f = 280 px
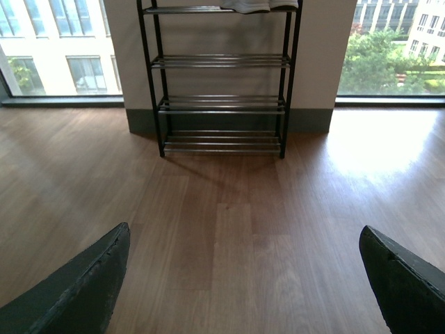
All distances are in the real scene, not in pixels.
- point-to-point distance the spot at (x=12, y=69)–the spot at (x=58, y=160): 89.3 cm
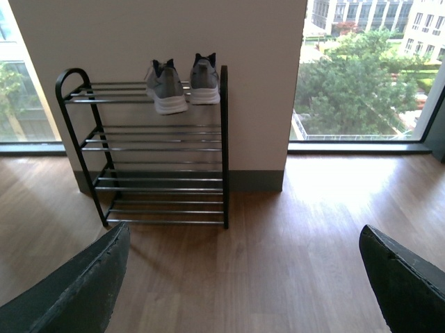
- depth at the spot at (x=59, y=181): 126.8 cm
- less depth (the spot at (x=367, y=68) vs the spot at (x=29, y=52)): The spot at (x=29, y=52)
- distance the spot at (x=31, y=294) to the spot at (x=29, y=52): 106.3 cm
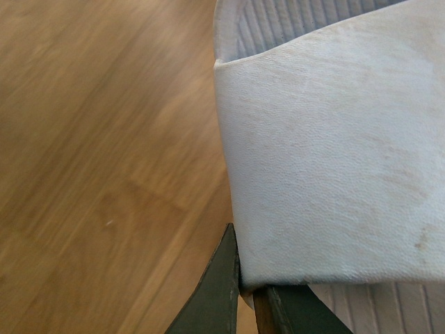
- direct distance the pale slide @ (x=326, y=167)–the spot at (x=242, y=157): 2.3 cm
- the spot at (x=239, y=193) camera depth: 8.0 cm
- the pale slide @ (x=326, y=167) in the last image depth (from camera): 6.9 cm
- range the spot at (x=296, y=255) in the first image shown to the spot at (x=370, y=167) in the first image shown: 54.7 cm
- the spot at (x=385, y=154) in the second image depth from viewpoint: 148.3 cm
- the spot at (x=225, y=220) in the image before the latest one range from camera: 100.4 cm
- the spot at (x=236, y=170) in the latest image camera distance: 8.2 cm
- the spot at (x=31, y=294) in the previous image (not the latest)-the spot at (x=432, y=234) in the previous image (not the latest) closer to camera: The spot at (x=31, y=294) in the previous image (not the latest)
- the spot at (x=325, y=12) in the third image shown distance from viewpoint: 10.3 cm
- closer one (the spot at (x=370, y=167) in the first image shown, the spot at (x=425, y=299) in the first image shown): The spot at (x=425, y=299) in the first image shown
